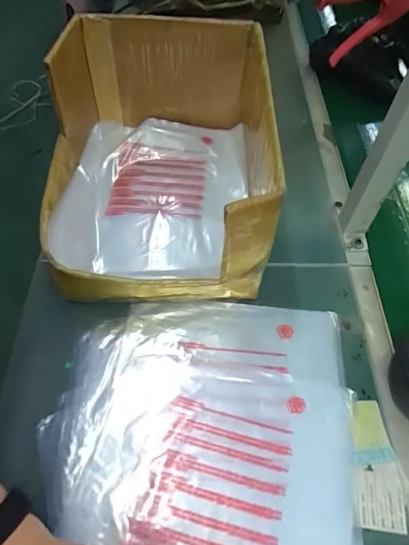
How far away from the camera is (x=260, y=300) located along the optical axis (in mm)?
619

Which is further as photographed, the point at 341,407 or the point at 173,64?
the point at 173,64

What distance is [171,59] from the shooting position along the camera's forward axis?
0.72 m

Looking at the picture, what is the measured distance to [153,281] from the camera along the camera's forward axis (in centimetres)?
53.3

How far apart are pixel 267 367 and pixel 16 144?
1579 millimetres

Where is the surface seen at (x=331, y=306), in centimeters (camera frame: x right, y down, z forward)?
(19.8, 5.3, 60.7)

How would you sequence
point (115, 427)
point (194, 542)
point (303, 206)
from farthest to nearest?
point (303, 206) > point (115, 427) > point (194, 542)

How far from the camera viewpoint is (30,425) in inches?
22.54

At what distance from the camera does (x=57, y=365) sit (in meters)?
0.58

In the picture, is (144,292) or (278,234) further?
(278,234)

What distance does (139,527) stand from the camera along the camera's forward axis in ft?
1.49

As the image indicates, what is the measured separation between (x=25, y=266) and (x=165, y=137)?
915mm

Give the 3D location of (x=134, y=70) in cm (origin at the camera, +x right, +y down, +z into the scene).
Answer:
(-12.4, -36.1, 69.7)

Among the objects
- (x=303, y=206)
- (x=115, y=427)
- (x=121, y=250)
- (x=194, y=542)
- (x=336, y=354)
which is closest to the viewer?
(x=194, y=542)

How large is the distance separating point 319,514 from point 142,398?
25.3 cm

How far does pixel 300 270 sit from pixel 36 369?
425mm

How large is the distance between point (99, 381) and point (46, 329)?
0.363ft

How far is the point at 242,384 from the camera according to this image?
0.55 m

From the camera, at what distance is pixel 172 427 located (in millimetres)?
512

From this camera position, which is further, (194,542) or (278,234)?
(278,234)

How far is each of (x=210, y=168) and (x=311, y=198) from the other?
19.6 centimetres

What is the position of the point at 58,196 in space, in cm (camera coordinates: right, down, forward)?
(-22.5, -11.8, 62.1)

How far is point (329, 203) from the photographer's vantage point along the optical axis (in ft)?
2.32
